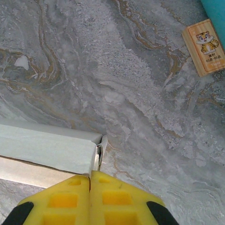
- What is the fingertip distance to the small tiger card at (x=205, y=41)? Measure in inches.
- around 8.3 inches
